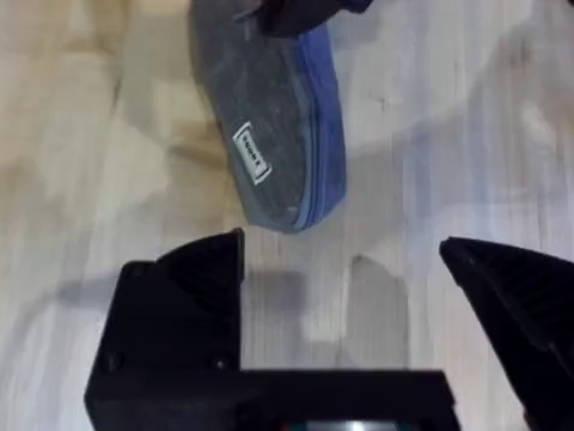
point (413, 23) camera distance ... 15.3 inches.
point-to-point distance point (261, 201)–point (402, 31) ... 8.2 inches.
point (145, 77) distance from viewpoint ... 13.1 inches.
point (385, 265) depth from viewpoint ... 13.0 inches.
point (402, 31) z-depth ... 15.1 inches.
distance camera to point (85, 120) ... 12.4 inches.
